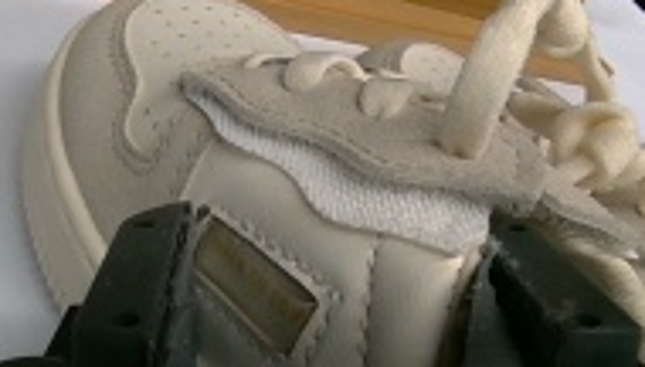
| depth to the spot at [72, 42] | 6.0 inches |
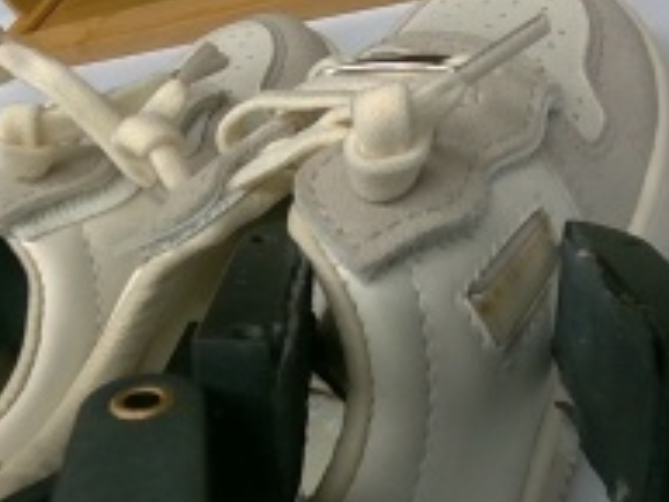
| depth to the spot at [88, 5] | 14.2 inches |
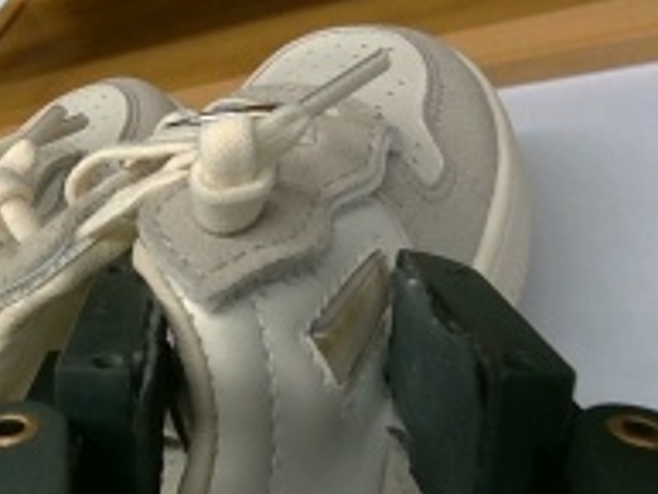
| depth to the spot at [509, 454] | 2.9 inches |
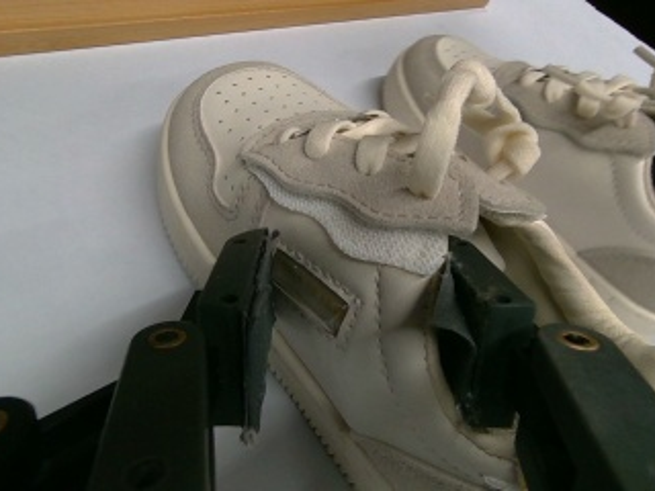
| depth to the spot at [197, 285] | 5.1 inches |
